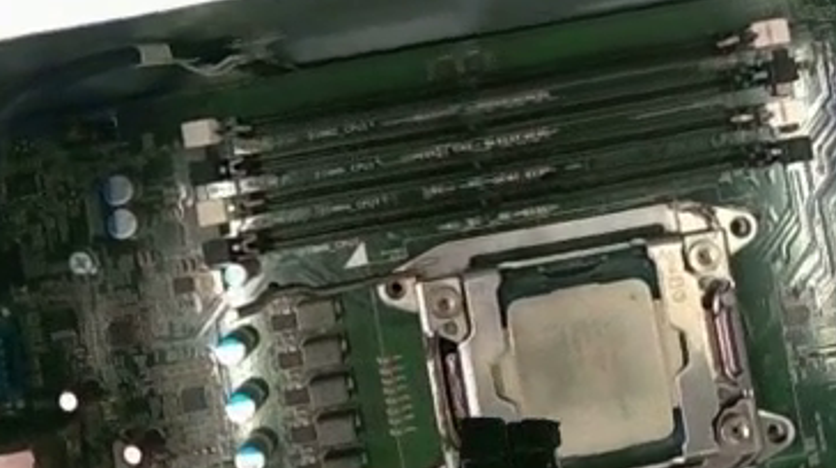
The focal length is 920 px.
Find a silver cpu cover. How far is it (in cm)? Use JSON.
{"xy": [598, 326], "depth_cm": 23.6}
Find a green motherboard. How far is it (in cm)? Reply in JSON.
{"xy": [189, 253], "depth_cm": 24.5}
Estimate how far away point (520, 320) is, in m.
0.237
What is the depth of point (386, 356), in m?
0.244
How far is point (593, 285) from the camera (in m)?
0.237
